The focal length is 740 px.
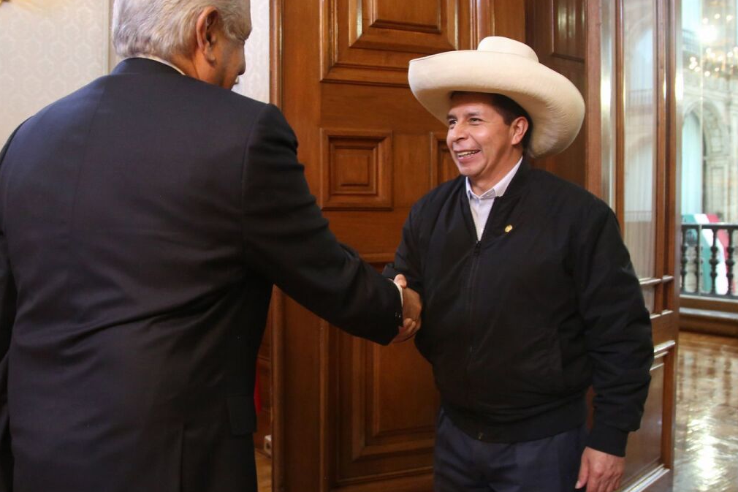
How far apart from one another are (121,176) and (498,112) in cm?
86

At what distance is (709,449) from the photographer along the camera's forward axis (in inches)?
145

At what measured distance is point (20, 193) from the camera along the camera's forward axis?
39.6 inches

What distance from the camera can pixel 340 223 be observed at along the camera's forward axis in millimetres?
1930

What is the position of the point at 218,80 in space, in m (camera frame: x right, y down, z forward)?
(-0.23, -0.25, 1.10)

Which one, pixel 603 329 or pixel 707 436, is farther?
pixel 707 436

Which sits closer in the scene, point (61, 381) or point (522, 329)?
point (61, 381)

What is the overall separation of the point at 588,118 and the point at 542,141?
2.15ft

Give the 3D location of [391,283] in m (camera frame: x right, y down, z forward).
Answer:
(0.04, 0.07, 1.31)

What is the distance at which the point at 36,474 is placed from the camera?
983 mm

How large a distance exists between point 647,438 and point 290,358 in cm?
149

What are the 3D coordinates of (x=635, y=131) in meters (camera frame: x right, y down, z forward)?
(0.94, -0.41, 2.68)

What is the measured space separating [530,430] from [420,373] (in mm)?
649

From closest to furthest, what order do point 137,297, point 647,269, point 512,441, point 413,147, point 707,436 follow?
point 137,297
point 512,441
point 413,147
point 647,269
point 707,436

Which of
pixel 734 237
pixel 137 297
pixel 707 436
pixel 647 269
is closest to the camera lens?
pixel 137 297

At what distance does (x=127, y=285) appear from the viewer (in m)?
0.94

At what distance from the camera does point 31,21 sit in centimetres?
403

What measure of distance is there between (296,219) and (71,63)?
367cm

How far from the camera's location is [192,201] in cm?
95

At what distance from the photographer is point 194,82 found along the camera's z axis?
1.01m

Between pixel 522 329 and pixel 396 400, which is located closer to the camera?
pixel 522 329

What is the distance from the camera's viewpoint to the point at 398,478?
2.06 metres

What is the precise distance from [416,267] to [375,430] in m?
0.57
